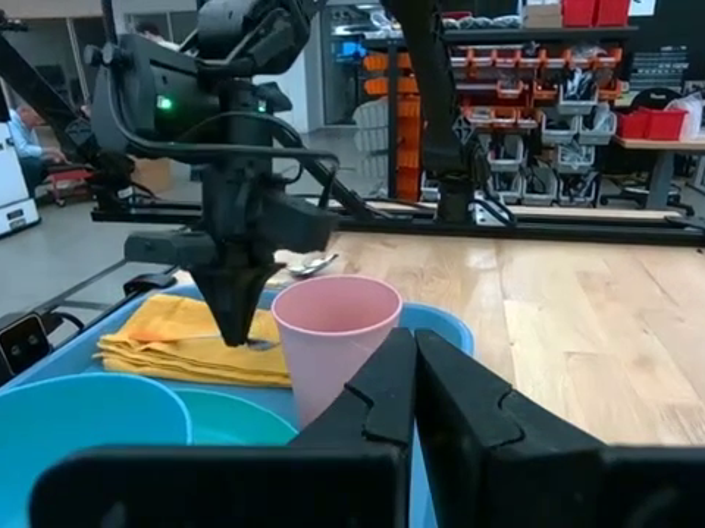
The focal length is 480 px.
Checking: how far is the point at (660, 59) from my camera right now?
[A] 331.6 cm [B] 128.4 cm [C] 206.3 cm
[A] 331.6 cm
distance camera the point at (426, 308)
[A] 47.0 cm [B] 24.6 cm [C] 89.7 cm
[A] 47.0 cm
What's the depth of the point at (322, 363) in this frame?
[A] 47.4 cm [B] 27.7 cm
[B] 27.7 cm
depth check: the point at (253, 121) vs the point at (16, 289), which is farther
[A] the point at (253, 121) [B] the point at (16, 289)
[B] the point at (16, 289)
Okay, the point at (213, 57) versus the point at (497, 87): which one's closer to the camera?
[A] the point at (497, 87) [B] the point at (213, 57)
[B] the point at (213, 57)
